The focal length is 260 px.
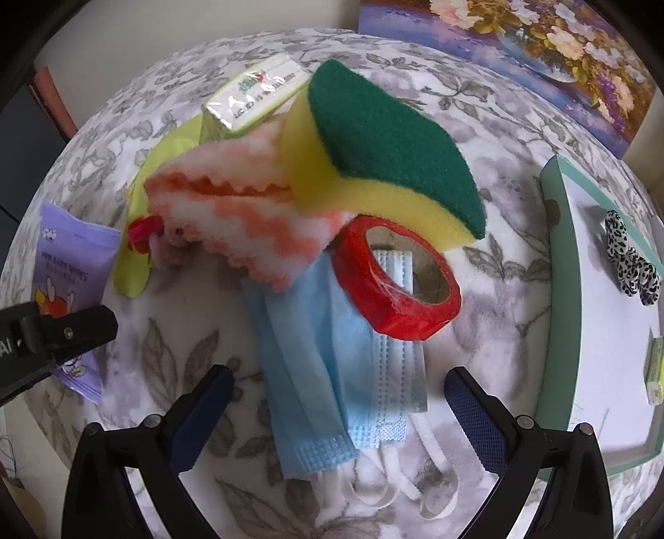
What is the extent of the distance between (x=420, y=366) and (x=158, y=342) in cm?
13.2

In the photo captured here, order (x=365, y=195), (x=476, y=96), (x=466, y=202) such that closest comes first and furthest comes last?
(x=365, y=195)
(x=466, y=202)
(x=476, y=96)

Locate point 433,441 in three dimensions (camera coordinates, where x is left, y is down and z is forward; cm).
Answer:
(-4.6, 7.0, 9.9)

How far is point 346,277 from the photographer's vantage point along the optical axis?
3.72 inches

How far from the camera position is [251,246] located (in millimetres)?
85

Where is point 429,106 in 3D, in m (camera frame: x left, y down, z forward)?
(-0.085, -0.169, 0.176)

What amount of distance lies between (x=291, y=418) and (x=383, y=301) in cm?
5.4

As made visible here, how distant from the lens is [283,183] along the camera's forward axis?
0.093 m

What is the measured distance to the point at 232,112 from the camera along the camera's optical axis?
0.075 m

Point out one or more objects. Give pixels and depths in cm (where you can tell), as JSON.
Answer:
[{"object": "teal tray", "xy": [556, 290]}, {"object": "small green pack", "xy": [656, 365]}, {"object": "tissue pack", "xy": [257, 95], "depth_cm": 7.7}, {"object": "red tape roll", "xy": [394, 282]}, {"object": "leopard scrunchie", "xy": [631, 261]}]

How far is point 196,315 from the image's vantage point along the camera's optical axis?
117mm

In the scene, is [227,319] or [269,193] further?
[227,319]

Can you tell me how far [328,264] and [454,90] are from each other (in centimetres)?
26.1

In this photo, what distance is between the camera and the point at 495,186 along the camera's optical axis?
0.146m

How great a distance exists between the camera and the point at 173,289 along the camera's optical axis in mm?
121

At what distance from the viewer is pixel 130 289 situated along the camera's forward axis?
118 millimetres

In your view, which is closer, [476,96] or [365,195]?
[365,195]

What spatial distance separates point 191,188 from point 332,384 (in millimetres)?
87
